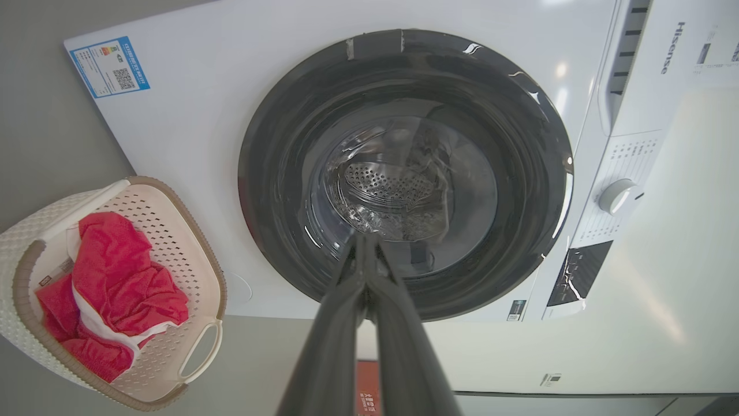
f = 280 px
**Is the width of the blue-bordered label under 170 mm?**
Yes

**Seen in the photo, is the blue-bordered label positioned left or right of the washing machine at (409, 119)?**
Left

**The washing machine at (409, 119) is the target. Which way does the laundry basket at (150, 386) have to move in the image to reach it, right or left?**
Right

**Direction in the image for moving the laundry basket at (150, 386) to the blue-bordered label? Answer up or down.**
Up

